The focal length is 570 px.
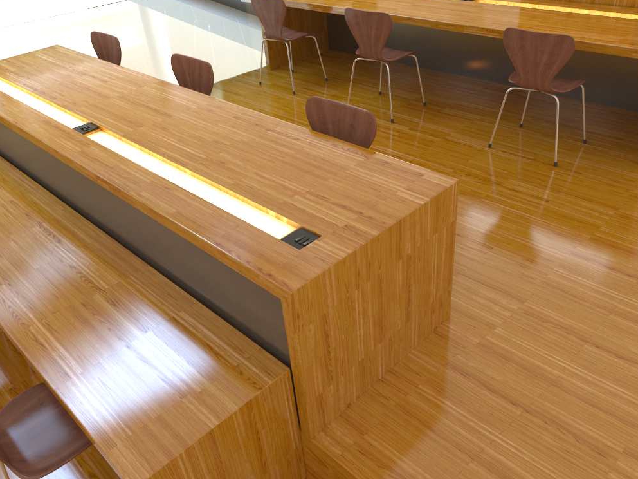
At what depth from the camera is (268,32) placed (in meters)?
4.36

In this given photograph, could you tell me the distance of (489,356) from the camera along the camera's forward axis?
6.68 feet

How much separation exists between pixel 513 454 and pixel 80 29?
3799mm

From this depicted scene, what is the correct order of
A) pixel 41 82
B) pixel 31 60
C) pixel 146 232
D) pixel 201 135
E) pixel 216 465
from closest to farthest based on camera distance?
pixel 216 465 → pixel 146 232 → pixel 201 135 → pixel 41 82 → pixel 31 60

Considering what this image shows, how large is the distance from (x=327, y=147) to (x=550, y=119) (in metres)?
2.12

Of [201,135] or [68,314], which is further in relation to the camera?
[201,135]

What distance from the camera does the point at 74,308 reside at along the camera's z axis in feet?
6.53

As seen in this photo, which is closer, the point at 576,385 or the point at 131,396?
the point at 131,396

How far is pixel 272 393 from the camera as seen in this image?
166 centimetres

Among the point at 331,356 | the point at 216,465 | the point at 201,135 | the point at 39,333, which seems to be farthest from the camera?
the point at 201,135

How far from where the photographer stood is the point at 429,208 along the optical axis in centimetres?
182

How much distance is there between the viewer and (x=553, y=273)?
2.39 meters

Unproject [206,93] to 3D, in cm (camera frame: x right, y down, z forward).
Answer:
(-59, -77, 300)

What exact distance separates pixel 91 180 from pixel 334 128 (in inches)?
39.4

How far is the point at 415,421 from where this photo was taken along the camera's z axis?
1835mm

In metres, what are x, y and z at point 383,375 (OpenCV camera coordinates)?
(0.23, 0.48, 2.01)

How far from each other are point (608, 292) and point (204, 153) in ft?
5.52

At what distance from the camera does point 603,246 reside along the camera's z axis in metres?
2.52

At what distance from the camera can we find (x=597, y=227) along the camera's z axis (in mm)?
2637

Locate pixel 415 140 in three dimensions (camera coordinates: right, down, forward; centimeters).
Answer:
(60, -62, 357)

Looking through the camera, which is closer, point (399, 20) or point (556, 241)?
point (556, 241)

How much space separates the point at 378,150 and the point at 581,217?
1.26 m

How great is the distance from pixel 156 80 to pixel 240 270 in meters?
1.80
